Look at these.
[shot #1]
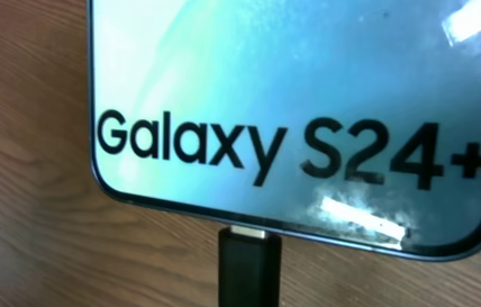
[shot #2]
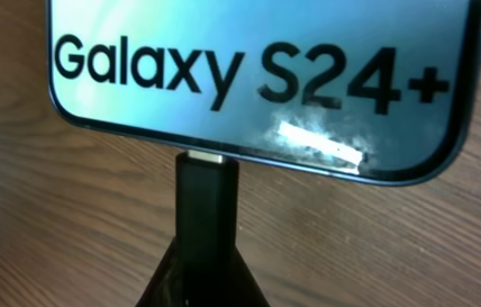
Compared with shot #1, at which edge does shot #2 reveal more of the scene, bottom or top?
Bottom
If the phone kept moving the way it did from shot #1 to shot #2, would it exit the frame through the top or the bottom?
The top
